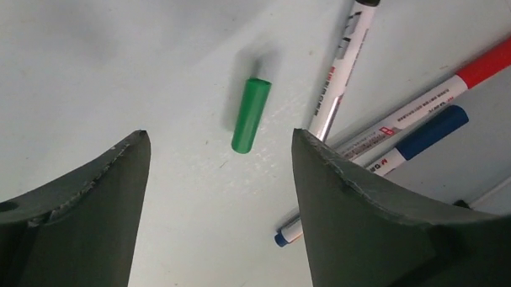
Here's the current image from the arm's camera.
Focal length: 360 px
Prompt: Say the blue cap near [452, 118] is blown leftward. Does it drift toward the middle or the edge of the image?
Response: the middle

Prompt: Would shifting the gripper to the left, as the camera sees it, shrink its sideways misalignment with the blue cap near [452, 118]?
Response: no

